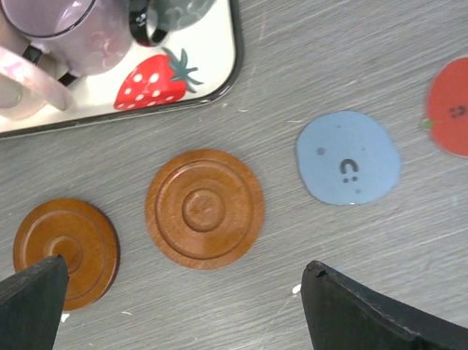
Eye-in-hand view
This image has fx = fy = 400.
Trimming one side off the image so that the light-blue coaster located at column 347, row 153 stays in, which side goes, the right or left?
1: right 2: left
2
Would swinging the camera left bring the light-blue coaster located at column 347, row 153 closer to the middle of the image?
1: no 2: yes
1
